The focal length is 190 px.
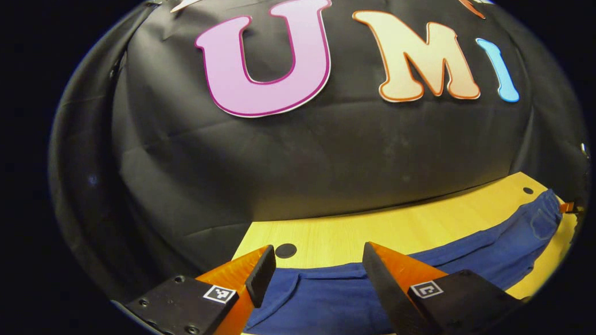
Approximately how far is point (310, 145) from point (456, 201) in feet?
1.55

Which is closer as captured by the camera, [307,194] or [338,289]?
[338,289]

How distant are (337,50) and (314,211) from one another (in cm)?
44.6

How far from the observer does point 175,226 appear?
0.52 meters

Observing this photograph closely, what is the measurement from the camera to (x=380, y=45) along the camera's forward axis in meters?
0.27

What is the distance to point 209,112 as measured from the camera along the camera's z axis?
374 mm

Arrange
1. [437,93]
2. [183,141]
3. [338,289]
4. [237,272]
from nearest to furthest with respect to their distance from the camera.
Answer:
1. [237,272]
2. [338,289]
3. [437,93]
4. [183,141]

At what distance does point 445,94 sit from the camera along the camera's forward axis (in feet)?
0.98

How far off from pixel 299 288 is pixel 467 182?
57.5 cm

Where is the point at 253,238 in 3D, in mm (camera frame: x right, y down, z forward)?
(-128, 223, 471)

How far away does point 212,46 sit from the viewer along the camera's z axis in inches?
11.82

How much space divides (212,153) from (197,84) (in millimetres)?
199

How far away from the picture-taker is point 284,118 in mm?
364

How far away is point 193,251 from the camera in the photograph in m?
0.56

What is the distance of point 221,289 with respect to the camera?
0.217ft

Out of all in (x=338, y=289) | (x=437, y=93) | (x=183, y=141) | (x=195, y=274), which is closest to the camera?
(x=338, y=289)

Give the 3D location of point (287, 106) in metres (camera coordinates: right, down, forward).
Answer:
(-0.023, -0.137, 0.350)

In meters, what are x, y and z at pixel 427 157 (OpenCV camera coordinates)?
(0.316, -0.030, 0.369)

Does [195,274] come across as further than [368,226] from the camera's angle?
Yes

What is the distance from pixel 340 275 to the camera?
282 millimetres

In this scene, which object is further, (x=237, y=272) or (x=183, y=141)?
(x=183, y=141)

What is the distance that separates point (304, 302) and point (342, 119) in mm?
403

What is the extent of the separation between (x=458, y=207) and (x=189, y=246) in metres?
0.92
